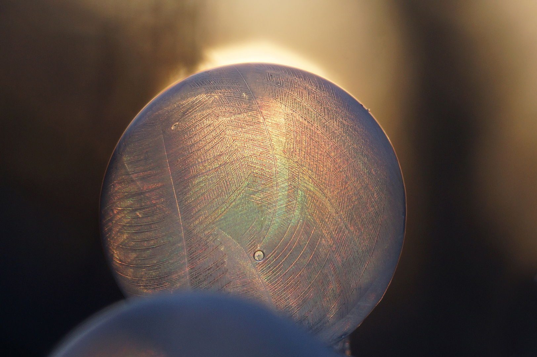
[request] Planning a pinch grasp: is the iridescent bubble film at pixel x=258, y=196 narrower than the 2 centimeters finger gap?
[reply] no
